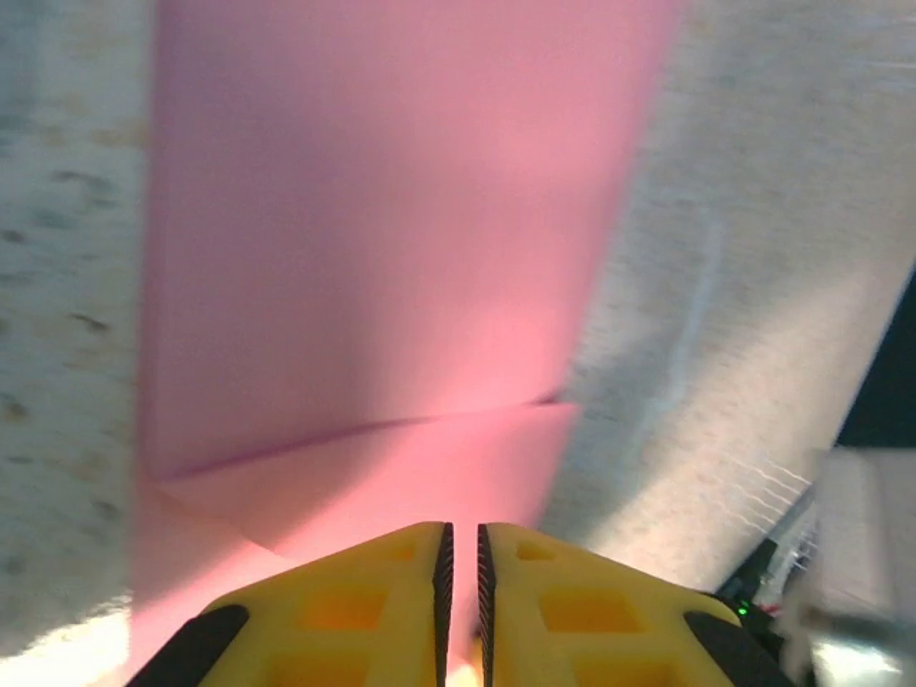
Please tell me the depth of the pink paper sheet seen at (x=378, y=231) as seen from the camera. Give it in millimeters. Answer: Roughly 87 mm
